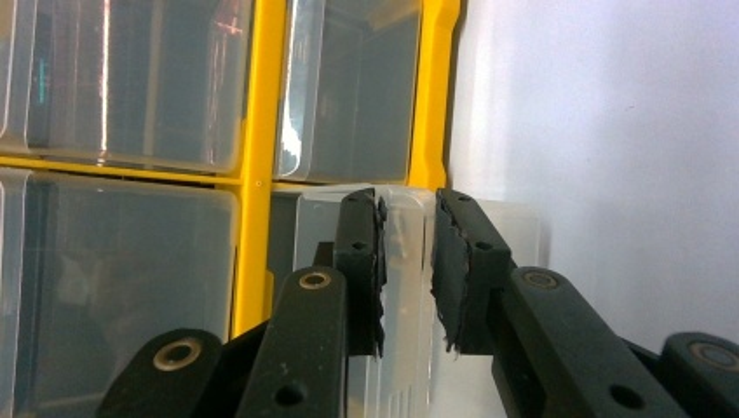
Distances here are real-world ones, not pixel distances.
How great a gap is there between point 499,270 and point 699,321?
0.10 m

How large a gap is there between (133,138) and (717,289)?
211 mm

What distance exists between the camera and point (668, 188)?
134mm

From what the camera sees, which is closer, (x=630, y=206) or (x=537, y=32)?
(x=630, y=206)

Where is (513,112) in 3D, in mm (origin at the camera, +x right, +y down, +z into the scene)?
(72, -49, 190)

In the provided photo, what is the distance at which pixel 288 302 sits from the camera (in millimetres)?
68

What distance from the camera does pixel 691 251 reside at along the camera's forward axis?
128 millimetres

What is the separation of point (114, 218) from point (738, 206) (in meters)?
0.21

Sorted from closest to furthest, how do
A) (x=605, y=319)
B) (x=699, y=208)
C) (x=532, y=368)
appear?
1. (x=532, y=368)
2. (x=699, y=208)
3. (x=605, y=319)

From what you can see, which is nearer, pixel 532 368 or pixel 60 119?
pixel 532 368

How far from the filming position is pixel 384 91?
0.21 metres

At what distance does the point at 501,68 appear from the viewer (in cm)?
19.7

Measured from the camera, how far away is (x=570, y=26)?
0.17m

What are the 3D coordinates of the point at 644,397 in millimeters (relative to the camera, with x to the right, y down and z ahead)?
(35, 24, 47)

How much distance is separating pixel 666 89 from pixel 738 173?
0.123ft

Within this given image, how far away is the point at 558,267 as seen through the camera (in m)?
0.17

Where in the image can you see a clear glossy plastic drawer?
[405, 253]

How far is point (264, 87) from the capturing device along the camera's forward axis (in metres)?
0.17
